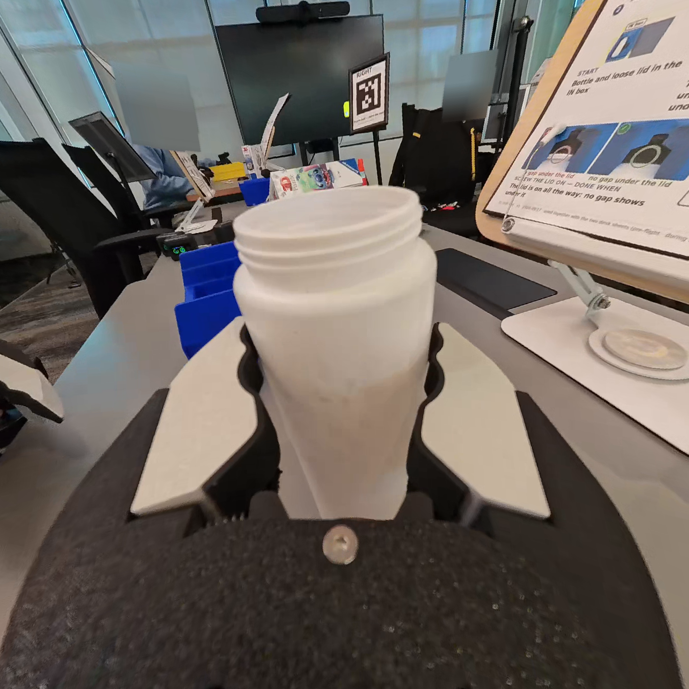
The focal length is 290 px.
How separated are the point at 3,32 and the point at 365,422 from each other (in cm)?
601.0

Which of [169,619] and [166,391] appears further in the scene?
[166,391]

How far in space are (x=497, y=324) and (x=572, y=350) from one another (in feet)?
0.276

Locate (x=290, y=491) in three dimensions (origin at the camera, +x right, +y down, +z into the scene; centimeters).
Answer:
(-4.2, 11.5, 22.7)

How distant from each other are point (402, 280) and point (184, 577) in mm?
80

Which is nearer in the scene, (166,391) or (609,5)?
(166,391)

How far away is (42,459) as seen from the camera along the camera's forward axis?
0.928ft

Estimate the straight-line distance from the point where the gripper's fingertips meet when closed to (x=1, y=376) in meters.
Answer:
0.295

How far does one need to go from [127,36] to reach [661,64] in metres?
5.691

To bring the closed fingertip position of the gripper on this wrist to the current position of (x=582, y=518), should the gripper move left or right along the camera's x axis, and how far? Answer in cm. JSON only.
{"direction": "right", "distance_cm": 4.7}

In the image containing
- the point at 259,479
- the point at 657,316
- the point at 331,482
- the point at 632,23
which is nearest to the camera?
the point at 259,479

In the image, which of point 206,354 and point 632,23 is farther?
point 632,23

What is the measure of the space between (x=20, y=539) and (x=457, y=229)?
1.695 metres

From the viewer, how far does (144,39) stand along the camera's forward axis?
360.5 centimetres

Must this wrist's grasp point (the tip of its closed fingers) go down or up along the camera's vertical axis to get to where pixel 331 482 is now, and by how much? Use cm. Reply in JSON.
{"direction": "down", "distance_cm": 7.5}

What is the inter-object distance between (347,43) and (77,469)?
4.271m

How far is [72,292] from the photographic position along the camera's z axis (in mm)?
2865

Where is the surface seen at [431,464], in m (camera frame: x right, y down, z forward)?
(0.020, 0.028, 0.068)

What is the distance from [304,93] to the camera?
10.340ft

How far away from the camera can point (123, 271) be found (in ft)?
3.211

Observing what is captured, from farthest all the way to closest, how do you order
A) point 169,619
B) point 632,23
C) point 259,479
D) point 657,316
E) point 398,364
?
point 657,316 > point 632,23 > point 398,364 > point 259,479 > point 169,619

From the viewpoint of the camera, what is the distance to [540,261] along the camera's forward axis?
5.449 ft

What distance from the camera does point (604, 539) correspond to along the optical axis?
0.054 m

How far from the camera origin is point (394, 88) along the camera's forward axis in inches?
182.02

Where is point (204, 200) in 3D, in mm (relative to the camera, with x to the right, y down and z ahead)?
(-515, -526, 1059)

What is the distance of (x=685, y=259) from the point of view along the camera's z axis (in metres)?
0.176

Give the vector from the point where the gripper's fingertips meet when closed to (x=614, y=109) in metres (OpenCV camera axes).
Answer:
(0.210, -0.172, 0.081)
